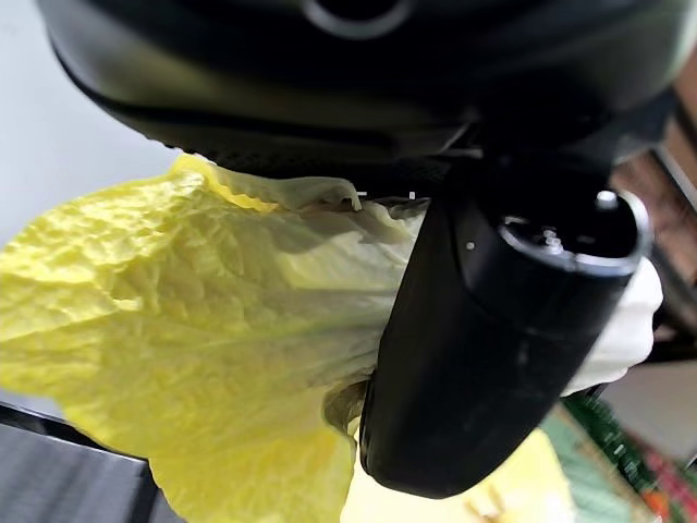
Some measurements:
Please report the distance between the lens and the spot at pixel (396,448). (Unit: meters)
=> 0.08m
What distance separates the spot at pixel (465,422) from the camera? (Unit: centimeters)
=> 7cm
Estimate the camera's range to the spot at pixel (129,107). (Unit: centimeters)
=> 5cm
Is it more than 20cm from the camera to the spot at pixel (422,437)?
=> nope
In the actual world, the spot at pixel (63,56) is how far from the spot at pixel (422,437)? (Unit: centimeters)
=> 9cm
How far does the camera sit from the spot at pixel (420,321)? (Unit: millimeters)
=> 67mm
